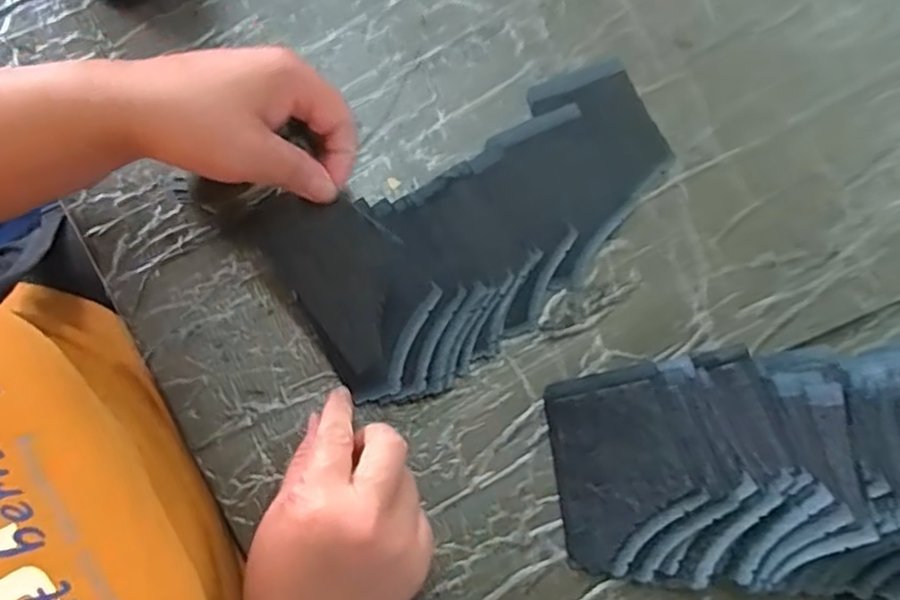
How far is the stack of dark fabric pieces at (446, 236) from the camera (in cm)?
41.8
